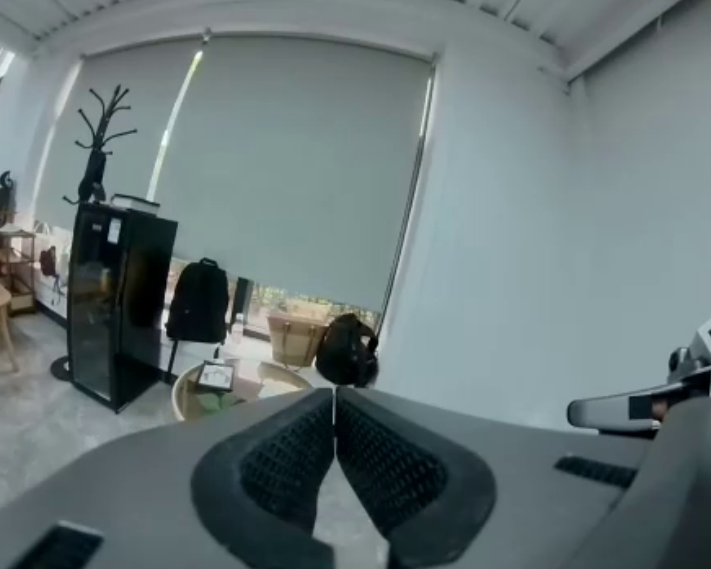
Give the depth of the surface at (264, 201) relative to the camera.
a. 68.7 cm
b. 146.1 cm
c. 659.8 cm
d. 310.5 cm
b. 146.1 cm
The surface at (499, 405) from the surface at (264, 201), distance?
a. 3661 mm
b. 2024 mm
b. 2024 mm
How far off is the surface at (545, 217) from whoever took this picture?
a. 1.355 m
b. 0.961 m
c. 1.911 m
a. 1.355 m
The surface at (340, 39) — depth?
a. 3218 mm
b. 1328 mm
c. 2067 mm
b. 1328 mm
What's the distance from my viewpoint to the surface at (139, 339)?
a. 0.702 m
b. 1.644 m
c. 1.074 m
c. 1.074 m
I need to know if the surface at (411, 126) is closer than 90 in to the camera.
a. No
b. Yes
b. Yes
